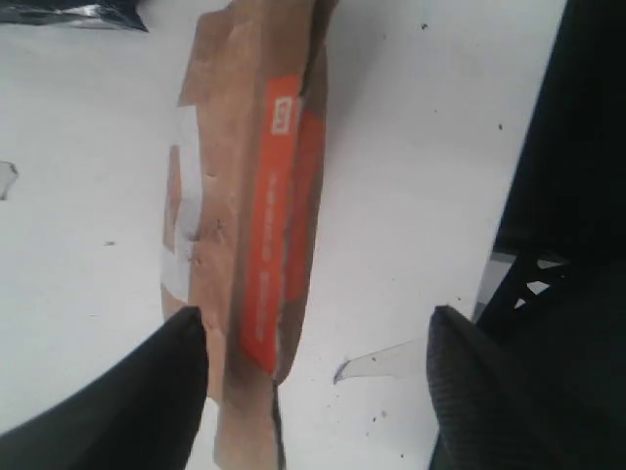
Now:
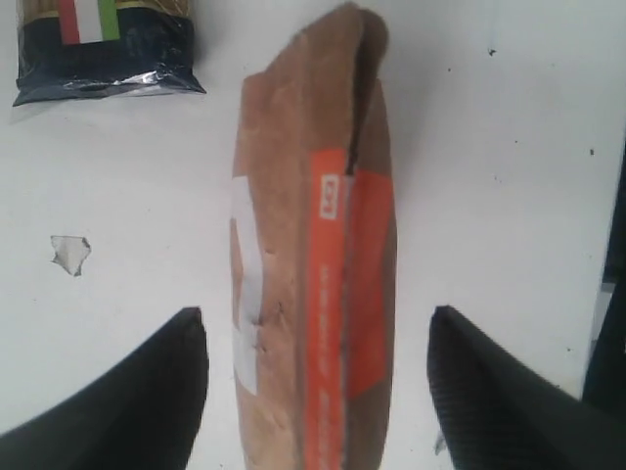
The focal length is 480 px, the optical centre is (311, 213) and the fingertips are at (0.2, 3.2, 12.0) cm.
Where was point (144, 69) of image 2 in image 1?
[88, 1]
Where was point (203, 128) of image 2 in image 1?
[144, 67]
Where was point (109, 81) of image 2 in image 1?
[50, 9]
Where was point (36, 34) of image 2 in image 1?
out of view
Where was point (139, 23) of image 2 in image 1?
out of view
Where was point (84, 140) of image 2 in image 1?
[20, 66]
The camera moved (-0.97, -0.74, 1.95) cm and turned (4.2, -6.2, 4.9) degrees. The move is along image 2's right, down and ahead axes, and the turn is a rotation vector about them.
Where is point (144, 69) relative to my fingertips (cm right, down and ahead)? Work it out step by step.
Same point in image 1: (88, 1)
Lens distortion: small
Corrected for the turn = (88, 1) rotated by (-4.2, 6.2, -4.9) degrees = (139, 66)
Shift in x = 139 - 144 = -5 px, too small to triangulate
Estimated depth ~ 24.3 cm
Right of the camera = (x - centre x) * depth / focal length = (144 - 311) * 24.3 / 480 = -8.5 cm
Down from the camera = (y - centre y) * depth / focal length = (69 - 213) * 24.3 / 480 = -7.3 cm
Offset = (right, down, depth) - fingertips = (-8.5, -7.3, 24.3) - (0.2, 3.2, 12.0) = (-8.7, -10.5, 12.3) cm
Between the fingers? no
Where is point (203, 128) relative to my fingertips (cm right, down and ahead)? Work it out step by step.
Same point in image 1: (144, 67)
Lens distortion: small, but the parallax is too slight for a reliable depth
Estimated depth ~ 26.6 cm
Right of the camera = (x - centre x) * depth / focal length = (203 - 311) * 26.6 / 480 = -6.0 cm
Down from the camera = (y - centre y) * depth / focal length = (128 - 213) * 26.6 / 480 = -4.7 cm
Offset = (right, down, depth) - fingertips = (-6.0, -4.7, 26.6) - (0.2, 3.2, 12.0) = (-6.2, -7.9, 14.6) cm
Between the fingers? no
